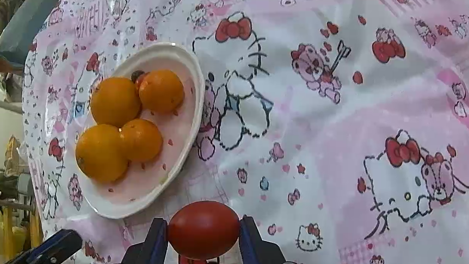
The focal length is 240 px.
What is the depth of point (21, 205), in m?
1.186
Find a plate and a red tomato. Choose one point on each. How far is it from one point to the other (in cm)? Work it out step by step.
Plate: at (126, 197), depth ~ 23.4 cm
Red tomato: at (205, 228), depth ~ 11.1 cm
Gap in the image plane ~ 8.0 cm
Depth gap = 23.4 - 11.1 = 12.3 cm
Straight-line distance = sqrt(gap in the image plane**2 + depth gap**2) = sqrt(8.0**2 + 12.3**2) = 14.7 cm
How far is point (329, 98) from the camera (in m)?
0.150
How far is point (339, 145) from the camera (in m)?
0.137
